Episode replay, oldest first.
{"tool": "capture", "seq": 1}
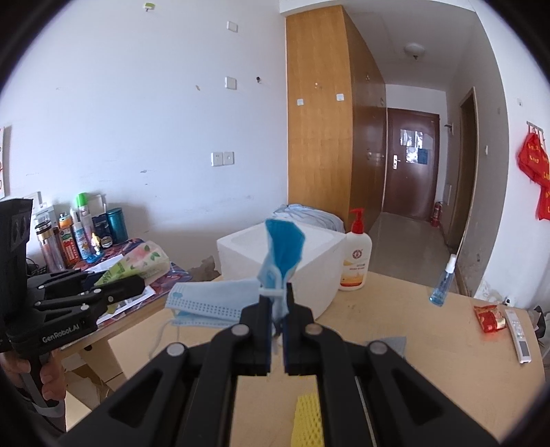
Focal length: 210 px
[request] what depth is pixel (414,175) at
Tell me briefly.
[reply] Depth: 3.14 meters.
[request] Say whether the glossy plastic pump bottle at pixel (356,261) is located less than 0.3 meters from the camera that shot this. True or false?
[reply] False
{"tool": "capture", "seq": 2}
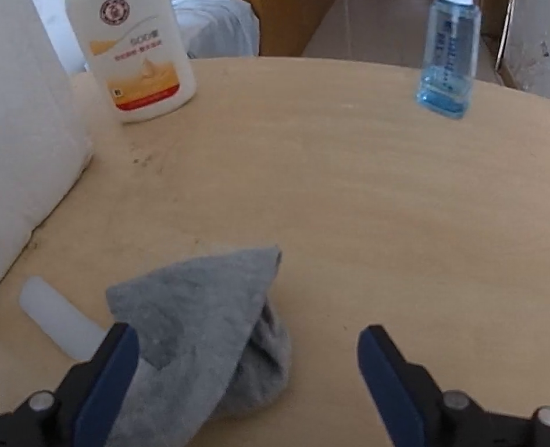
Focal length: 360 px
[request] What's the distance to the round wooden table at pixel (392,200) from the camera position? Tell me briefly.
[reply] Roughly 0.19 meters.
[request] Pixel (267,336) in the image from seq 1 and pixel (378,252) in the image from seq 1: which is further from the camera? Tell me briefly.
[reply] Pixel (378,252) in the image from seq 1 lies farther out.
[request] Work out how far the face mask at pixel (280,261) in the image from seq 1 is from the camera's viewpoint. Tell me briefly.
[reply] 0.10 meters.
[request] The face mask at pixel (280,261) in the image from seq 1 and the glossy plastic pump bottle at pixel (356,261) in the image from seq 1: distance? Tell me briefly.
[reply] approx 0.39 meters
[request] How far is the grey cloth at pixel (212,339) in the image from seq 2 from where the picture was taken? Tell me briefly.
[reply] I'd estimate 0.12 meters.
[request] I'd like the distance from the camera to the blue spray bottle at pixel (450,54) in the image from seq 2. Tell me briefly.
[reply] Its depth is about 0.21 meters.
